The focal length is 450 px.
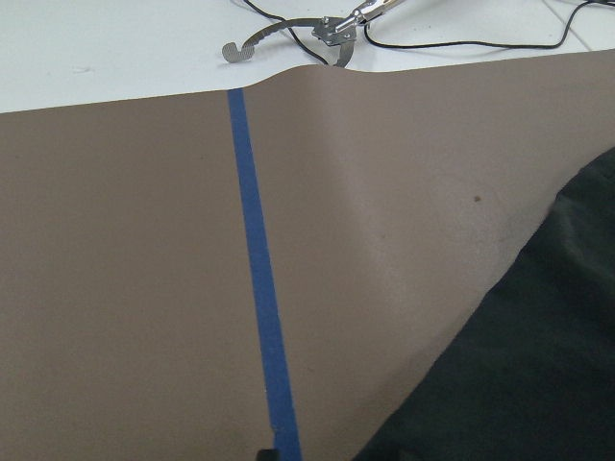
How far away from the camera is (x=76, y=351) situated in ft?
0.63

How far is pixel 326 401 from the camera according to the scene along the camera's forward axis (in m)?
0.18

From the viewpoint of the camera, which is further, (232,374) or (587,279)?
(587,279)

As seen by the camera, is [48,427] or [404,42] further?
[404,42]

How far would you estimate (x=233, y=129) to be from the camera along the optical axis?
10.72 inches

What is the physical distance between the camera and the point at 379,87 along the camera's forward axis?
297mm

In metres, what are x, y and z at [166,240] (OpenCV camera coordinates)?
(-0.071, 0.004, 0.225)

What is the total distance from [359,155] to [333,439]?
15.5 centimetres

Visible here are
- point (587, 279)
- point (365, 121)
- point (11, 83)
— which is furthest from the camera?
point (11, 83)

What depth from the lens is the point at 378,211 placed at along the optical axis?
9.34 inches

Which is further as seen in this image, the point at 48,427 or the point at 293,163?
the point at 293,163

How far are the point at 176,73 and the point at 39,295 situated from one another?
0.33 meters

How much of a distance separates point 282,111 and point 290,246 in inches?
3.98

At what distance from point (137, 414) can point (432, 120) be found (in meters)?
0.23

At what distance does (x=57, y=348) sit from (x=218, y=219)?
9.3 cm

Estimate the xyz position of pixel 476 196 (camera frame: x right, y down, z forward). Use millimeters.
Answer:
(92, -20, 245)

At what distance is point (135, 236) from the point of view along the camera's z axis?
22.6 centimetres

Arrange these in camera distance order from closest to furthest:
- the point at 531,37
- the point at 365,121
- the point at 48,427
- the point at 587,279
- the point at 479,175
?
the point at 48,427 < the point at 587,279 < the point at 479,175 < the point at 365,121 < the point at 531,37

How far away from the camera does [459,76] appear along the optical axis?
0.31m

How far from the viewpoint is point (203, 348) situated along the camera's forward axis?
7.60 inches

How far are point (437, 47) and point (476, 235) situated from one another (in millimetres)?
360

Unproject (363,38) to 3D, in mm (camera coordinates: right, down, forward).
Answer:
(64, -225, 516)

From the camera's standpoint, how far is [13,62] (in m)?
0.48
